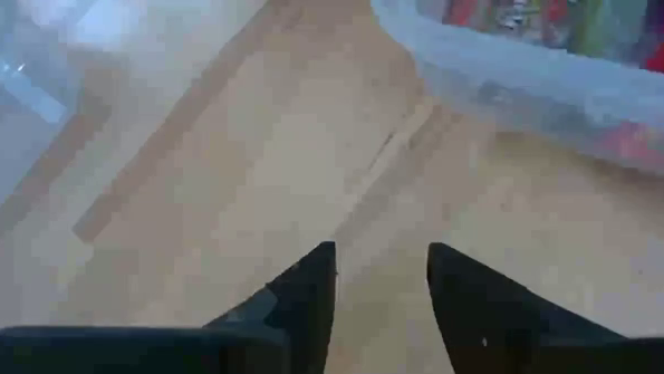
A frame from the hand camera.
Camera-to-surface at [87, 86] range? I need it in cm. Leave out the unit.

20.1

How far off is the surface at [522, 241] from whoever took this picture? I need it in cm. Leave out the unit.

13.9

So how far away from us is the surface at [160, 310] in this picture? I need it in cm. Leave out the unit.

16.0

Which one is closer up, the surface at [540, 315] or the surface at [516, 248]?

surface at [540, 315]

